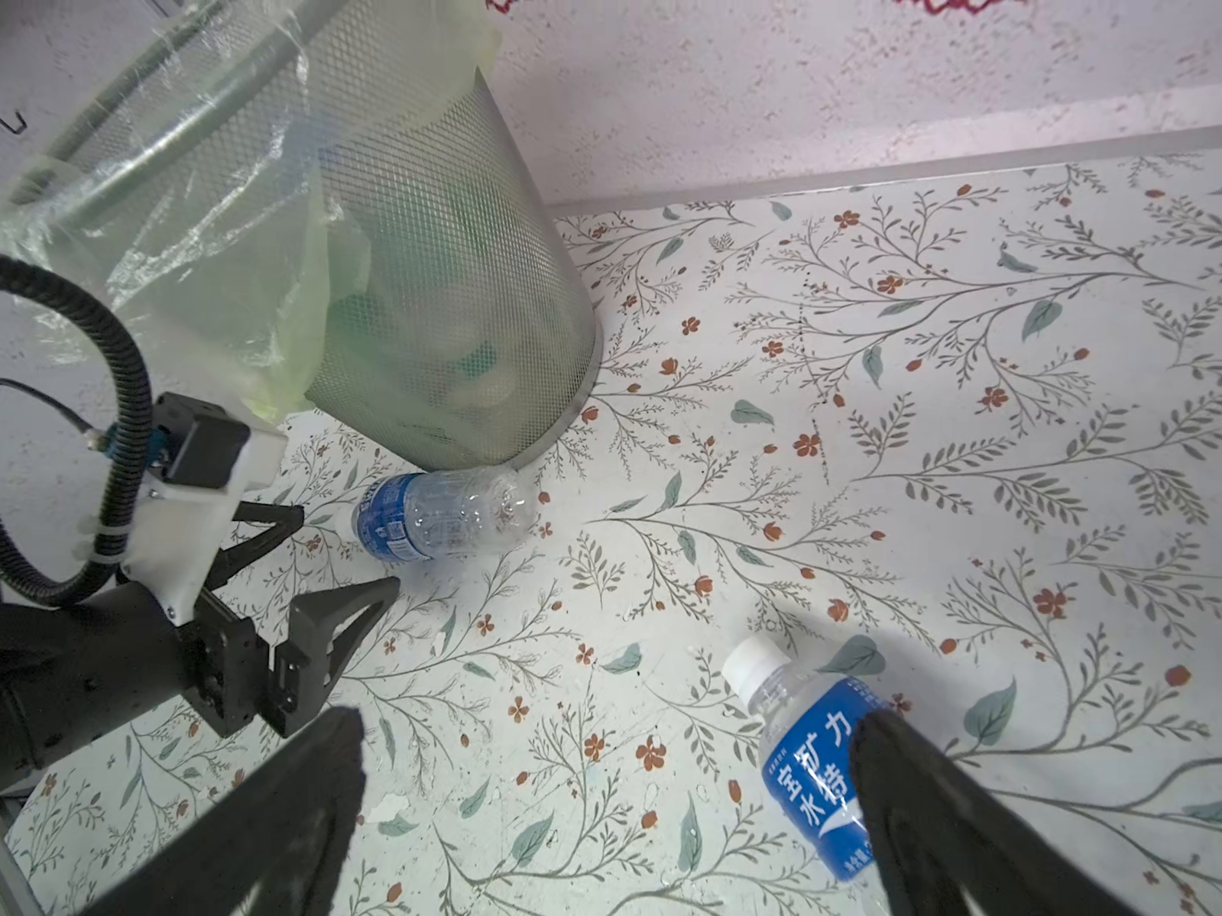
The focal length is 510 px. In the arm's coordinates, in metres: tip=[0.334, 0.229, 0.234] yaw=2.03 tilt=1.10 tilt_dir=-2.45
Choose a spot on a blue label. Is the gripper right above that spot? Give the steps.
Blue label: at (808, 768)
Spot straight below the gripper: (771, 788)
Gap right in the picture ≈ 0.017 m
Gap up in the picture ≈ 0.006 m
Picture right, in the arm's axes = (cos(yaw), sin(yaw)) = (cos(2.03), sin(2.03)) = (-0.443, 0.896)
Picture up, in the arm's axes = (-sin(yaw), cos(yaw)) = (-0.896, -0.443)
Move = gap right × picture right + gap up × picture up = 0.017 × (-0.443, 0.896) + 0.006 × (-0.896, -0.443) = (-0.013, 0.013) m
Target = tip + move = (0.334, 0.229) + (-0.013, 0.013) = (0.321, 0.242) m
Distance to move = √((-0.013)² + 0.013²) = 0.018 m
Lined up (within 0.02 m)? 0.018 < 0.02, so yes
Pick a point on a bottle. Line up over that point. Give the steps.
Bottle: at (441, 513)
Spot straight below the gripper: (771, 788)
Gap right in the picture ≈ -0.206 m
Gap up in the picture ≈ 0.158 m
Picture right, in the arm's axes = (cos(yaw), sin(yaw)) = (cos(2.03), sin(2.03)) = (-0.443, 0.896)
Picture up, in the arm's axes = (-sin(yaw), cos(yaw)) = (-0.896, -0.443)
Move = gap right × picture right + gap up × picture up = -0.206 × (-0.443, 0.896) + 0.158 × (-0.896, -0.443) = (-0.050, -0.255) m
Target = tip + move = (0.334, 0.229) + (-0.050, -0.255) = (0.284, -0.026) m
Distance to move = √((-0.050)² + (-0.255)²) = 0.260 m
Already lined up (within 0.02 m)? 0.260 ≥ 0.02, so no
